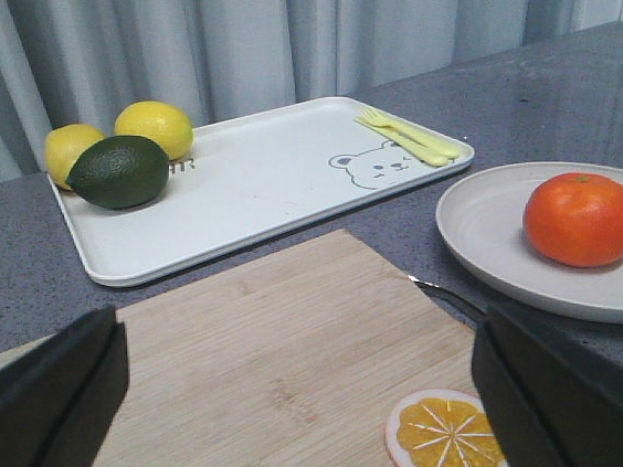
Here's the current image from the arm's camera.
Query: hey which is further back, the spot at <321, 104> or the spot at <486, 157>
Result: The spot at <321, 104>.
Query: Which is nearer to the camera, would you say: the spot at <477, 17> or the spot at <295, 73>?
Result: The spot at <295, 73>.
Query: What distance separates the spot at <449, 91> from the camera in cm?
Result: 75.7 centimetres.
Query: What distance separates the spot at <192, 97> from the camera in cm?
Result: 65.8 centimetres.
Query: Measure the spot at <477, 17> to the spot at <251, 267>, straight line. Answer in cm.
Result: 70.6 centimetres.
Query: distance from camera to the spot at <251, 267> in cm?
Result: 38.4 centimetres.
